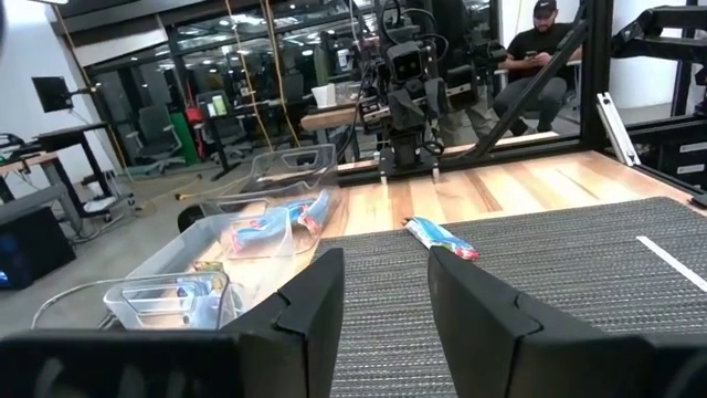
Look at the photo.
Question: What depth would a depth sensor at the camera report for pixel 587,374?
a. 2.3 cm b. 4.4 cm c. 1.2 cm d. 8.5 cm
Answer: b.

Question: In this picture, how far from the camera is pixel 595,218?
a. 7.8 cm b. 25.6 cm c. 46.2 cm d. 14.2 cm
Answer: c.

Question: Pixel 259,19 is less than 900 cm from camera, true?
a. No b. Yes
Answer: b.

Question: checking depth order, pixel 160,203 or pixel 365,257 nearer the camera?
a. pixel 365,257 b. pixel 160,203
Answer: a.

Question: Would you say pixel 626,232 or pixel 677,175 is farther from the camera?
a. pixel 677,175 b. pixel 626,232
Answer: a.

